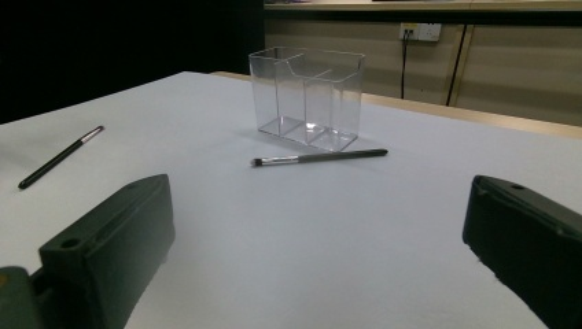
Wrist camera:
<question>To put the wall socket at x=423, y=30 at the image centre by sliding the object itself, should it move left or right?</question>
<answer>Left.</answer>
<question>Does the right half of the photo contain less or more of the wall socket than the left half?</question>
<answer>More.</answer>
